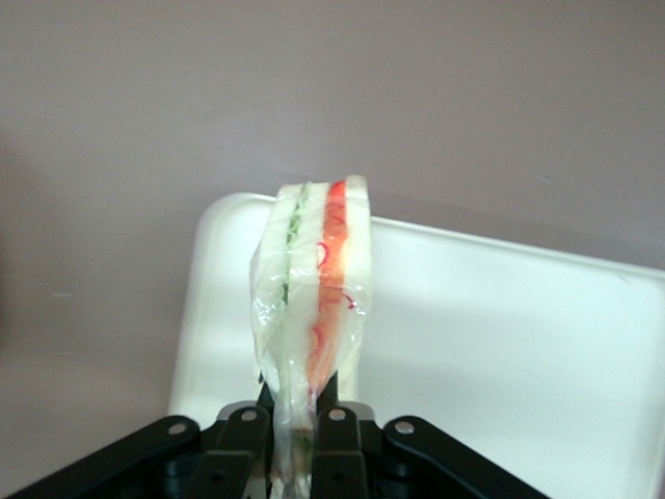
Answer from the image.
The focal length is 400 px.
3D distance between pixel (34, 351) and the sandwich at (311, 312)	25.9 centimeters
sensor-to-pixel (621, 378) distance	31.6 centimeters
depth reading for the sandwich at (311, 312)	14.5 centimeters
range to pixel (117, 299)	29.2 centimeters
d(pixel (117, 299), pixel (621, 378))	39.1 centimeters
real distance pixel (443, 266) to pixel (55, 413)	30.6 centimeters
